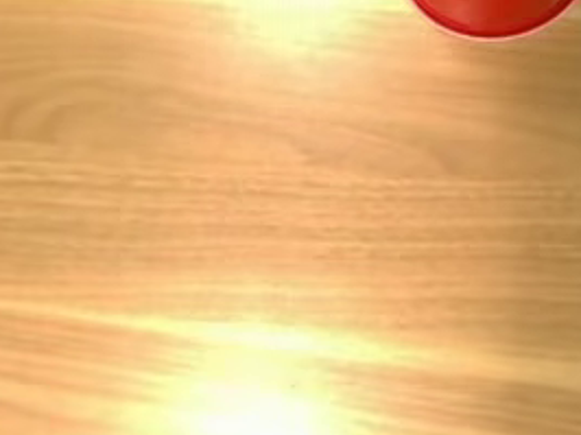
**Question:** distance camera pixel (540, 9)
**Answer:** 14.7 in

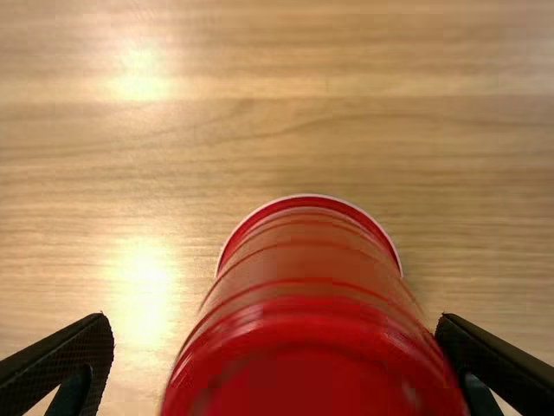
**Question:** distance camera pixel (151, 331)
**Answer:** 7.3 in

